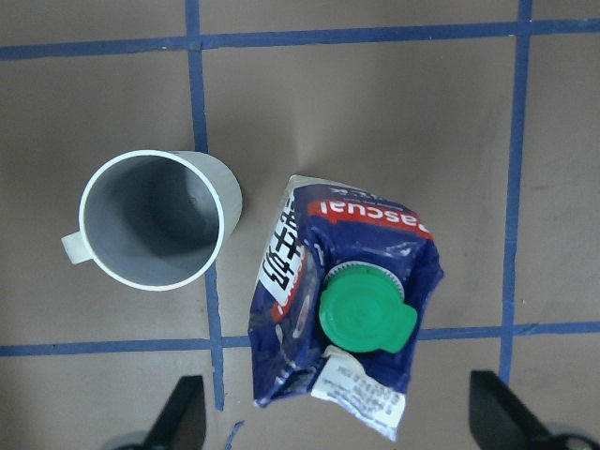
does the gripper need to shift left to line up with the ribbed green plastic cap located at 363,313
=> No.
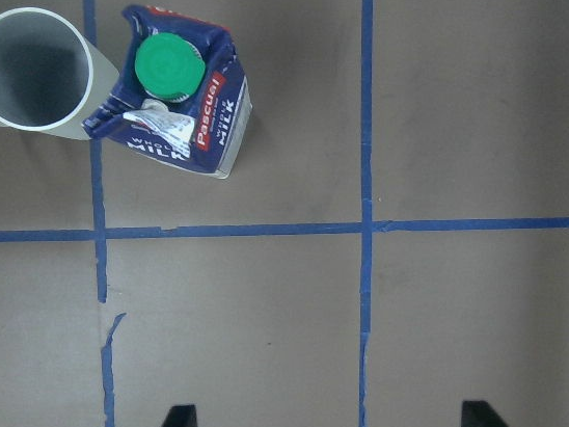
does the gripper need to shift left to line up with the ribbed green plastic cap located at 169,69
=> Yes.
